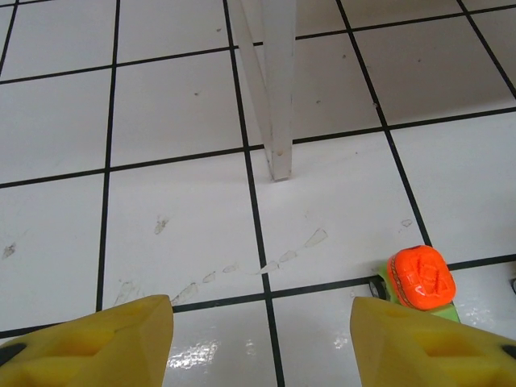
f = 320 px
Q: Which is safer from a crop that removes the top part of the photo, the white shelf leg at (278, 89) or the orange-topped toy at (419, 278)?
A: The orange-topped toy.
Q: If someone crossed the orange-topped toy at (419, 278) over to the gripper's opposite side, would it move left or right as seen by the camera?
A: Left.
Q: If the gripper were directly over the white shelf leg at (278, 89) but should be over the orange-topped toy at (419, 278), which way should it shift to correct the error, right or left?
A: Right.
